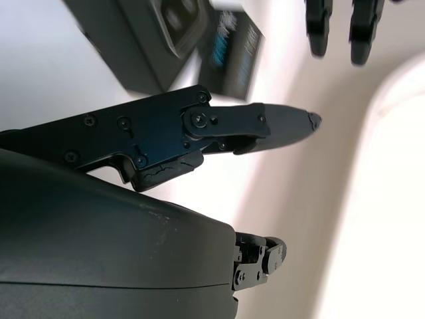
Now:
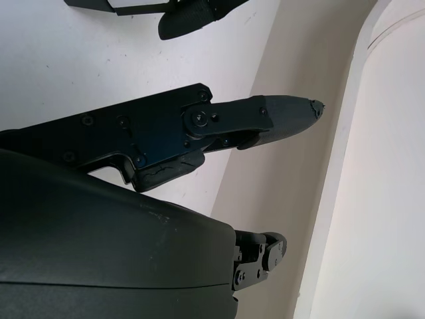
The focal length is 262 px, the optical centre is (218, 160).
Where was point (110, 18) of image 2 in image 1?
hidden
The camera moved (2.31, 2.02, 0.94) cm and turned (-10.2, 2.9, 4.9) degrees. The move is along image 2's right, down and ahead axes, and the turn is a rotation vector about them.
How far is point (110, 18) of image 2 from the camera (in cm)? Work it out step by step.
Match in image 1: hidden, so can't triangulate
Estimated depth ≈ 20.5 cm
